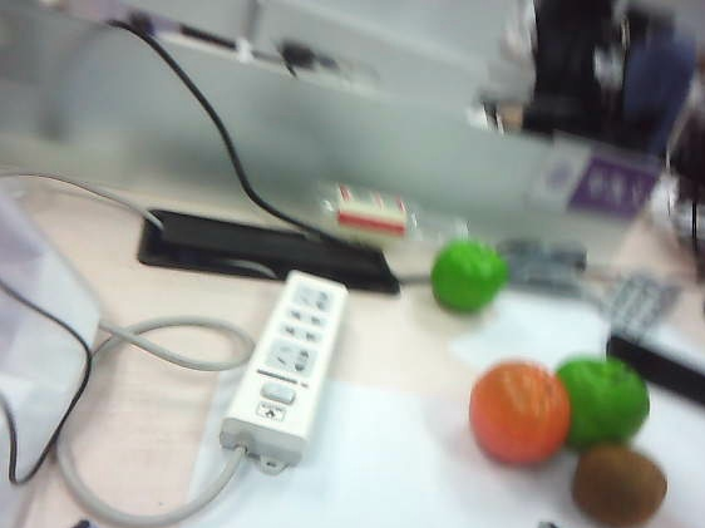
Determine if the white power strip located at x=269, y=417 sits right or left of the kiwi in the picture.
left
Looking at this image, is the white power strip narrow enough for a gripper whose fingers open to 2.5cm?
no
